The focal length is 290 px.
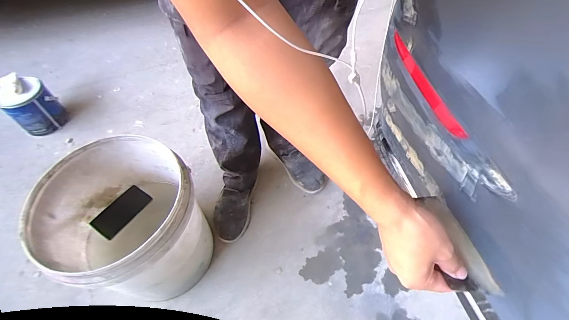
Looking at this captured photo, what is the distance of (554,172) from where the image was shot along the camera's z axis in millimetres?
263

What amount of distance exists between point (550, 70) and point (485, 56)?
62 mm

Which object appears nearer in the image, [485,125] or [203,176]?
[485,125]

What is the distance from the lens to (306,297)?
0.765 meters

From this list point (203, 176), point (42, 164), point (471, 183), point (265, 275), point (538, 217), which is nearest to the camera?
point (538, 217)

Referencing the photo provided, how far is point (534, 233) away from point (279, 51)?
29.5 centimetres

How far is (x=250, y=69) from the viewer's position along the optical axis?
246 mm

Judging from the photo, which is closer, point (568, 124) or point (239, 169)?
point (568, 124)

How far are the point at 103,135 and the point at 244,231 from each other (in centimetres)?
68.6

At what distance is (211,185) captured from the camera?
37.36 inches

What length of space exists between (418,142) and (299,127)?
25.0 centimetres

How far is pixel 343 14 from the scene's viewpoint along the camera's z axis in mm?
574

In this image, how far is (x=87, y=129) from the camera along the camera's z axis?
1.137 meters

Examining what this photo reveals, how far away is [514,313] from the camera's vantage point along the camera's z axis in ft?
1.087

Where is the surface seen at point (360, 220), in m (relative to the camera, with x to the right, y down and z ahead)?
(0.230, 0.183, 0.878)

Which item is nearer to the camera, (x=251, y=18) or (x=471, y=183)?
(x=251, y=18)

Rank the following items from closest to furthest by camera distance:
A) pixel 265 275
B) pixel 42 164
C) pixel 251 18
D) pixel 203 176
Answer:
pixel 251 18, pixel 265 275, pixel 203 176, pixel 42 164

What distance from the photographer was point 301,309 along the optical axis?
29.49 inches

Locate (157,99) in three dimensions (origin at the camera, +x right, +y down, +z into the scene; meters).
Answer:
(-0.523, -0.250, 1.200)

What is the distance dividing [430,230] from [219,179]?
762 millimetres

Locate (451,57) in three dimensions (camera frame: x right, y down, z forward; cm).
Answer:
(20.1, -12.3, 35.0)

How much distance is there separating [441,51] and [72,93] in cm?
141.0

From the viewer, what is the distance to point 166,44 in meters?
1.424
